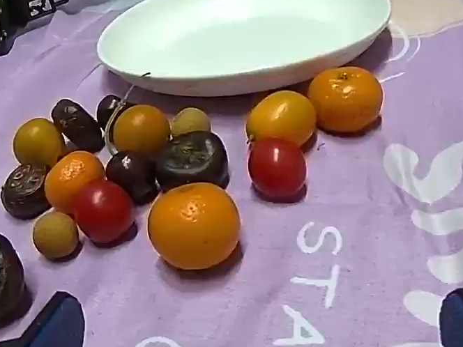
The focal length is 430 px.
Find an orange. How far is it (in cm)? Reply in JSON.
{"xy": [193, 221], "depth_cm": 17.5}
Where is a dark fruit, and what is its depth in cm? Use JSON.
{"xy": [73, 121], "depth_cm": 26.0}
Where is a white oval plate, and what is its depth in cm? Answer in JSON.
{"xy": [243, 33], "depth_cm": 39.0}
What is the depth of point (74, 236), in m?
0.207
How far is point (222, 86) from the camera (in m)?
0.271
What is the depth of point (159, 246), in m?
0.179
